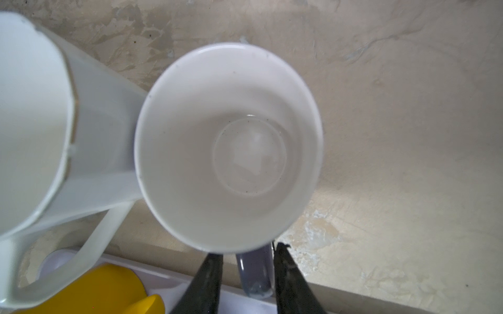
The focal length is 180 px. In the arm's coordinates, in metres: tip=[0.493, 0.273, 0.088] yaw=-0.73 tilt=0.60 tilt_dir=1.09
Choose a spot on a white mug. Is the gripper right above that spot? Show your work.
White mug: at (229, 135)
Spot straight below the gripper: (246, 255)
Gap right in the image ≈ -0.027 m
Gap up in the image ≈ 0.075 m
Image right, in the arm's axes = (cos(yaw), sin(yaw)) = (cos(-0.73), sin(-0.73)) = (0.745, -0.667)
Image up, in the arm's axes = (-sin(yaw), cos(yaw)) = (0.667, 0.745)
Move = gap right * image right + gap up * image up = -0.027 * (0.745, -0.667) + 0.075 * (0.667, 0.745) = (0.030, 0.074) m
Goal = tip + move = (0.493, 0.273) + (0.030, 0.074) = (0.523, 0.347) m
Length of the move = sqrt(0.030^2 + 0.074^2) = 0.080 m
Lined up (within 0.02 m)? 0.080 >= 0.02, so no
